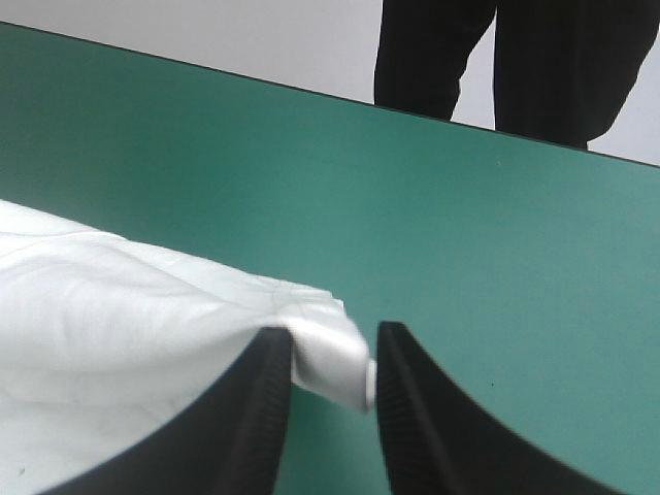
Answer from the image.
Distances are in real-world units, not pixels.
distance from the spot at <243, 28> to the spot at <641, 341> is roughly 1444 millimeters
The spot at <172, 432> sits 74 millimeters from the camera.
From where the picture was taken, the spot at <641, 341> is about 279 millimeters away.
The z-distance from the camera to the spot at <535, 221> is 312 millimeters.
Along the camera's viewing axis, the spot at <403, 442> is 90 millimeters out.
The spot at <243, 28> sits 1504 millimeters from the camera.
